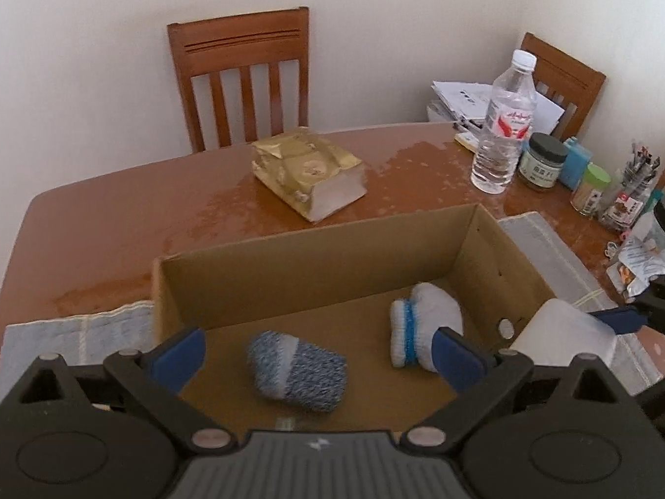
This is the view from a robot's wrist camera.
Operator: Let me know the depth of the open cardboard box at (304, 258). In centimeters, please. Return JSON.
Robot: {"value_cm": 29.0}
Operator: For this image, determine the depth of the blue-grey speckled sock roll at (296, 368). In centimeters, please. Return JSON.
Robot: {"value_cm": 26.5}
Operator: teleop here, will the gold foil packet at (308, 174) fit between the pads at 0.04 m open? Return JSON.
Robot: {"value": false}
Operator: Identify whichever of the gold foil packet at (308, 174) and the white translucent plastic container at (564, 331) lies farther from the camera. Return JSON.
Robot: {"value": "gold foil packet"}
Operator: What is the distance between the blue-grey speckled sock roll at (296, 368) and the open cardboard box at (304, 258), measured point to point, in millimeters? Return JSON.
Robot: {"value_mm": 87}
